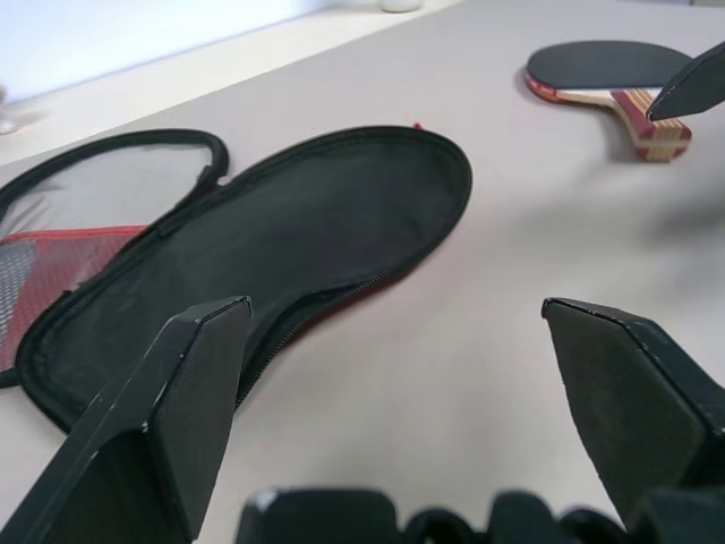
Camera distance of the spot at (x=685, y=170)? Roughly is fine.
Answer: 29 centimeters
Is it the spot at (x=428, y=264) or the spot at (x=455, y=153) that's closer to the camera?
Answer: The spot at (x=428, y=264)
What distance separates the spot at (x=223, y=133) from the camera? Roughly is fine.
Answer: 42 centimeters
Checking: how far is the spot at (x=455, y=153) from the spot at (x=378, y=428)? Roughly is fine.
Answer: 21 centimeters
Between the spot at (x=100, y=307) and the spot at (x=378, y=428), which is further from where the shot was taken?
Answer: The spot at (x=100, y=307)
